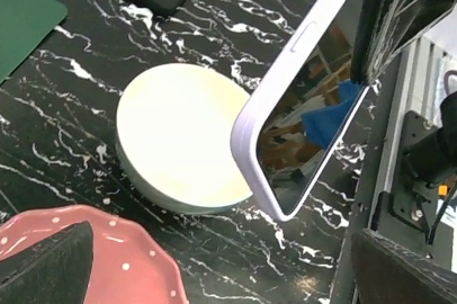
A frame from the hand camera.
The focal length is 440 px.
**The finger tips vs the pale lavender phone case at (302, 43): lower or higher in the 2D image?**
lower

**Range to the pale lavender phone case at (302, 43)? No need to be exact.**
7 in

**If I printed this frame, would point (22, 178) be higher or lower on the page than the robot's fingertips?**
higher

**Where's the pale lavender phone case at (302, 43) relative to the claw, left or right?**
right

